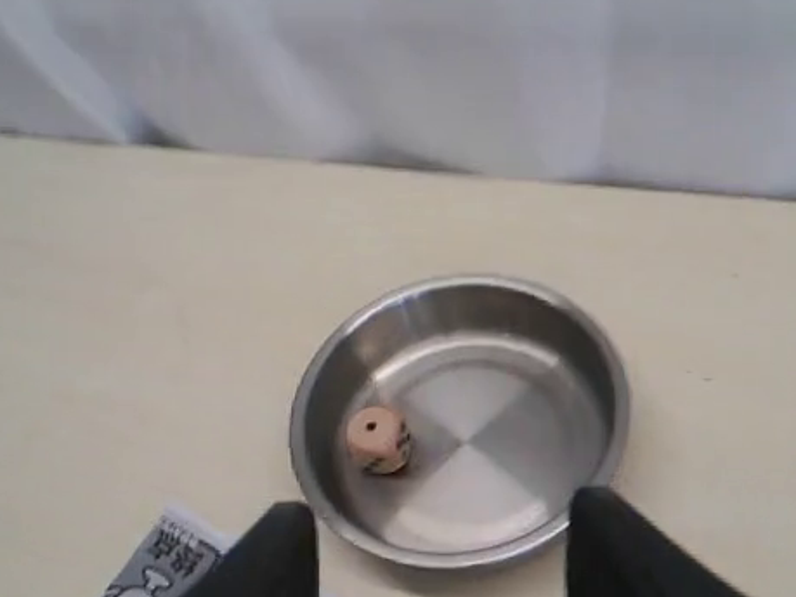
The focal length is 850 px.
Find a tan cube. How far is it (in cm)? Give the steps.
Pixel: (375, 438)
Edges: (378, 406), (378, 474)
Span in pixels = 474 - 406 = 68 px
Actual span ≈ 3.7 cm
Depth = focal length · actual span / span in pixels = 850 · 3.7 / 68 = 46.2 cm
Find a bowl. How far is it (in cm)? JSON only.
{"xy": [460, 290], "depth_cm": 49.7}
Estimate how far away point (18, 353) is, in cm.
60.1
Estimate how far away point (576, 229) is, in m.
0.558
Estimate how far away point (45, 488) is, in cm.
52.7
